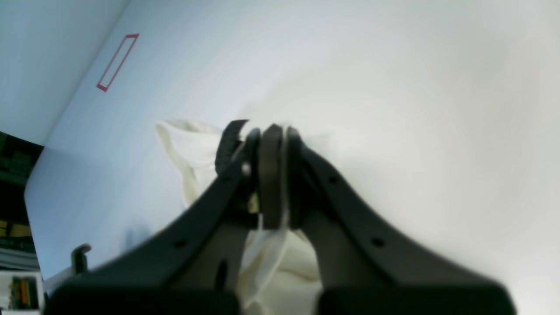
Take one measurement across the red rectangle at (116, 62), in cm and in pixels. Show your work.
Physical span ≈ 16.8 cm
Opposite edges: (101, 89), (133, 34)
Span in the image = √((133 - 101)² + (89 - 34)²) = 64 px
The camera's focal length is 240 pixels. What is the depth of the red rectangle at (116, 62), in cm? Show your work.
Distance from the camera = focal length × physical span / span in the image = 240 × 16.8 / 64 = 63.0 cm
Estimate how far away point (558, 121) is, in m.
0.148
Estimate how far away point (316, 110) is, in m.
0.247
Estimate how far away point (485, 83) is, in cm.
17.6
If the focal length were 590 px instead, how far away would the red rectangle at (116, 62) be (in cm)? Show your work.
Distance from the camera = focal length × physical span / span in the image = 590 × 16.8 / 64 = 154.9 cm
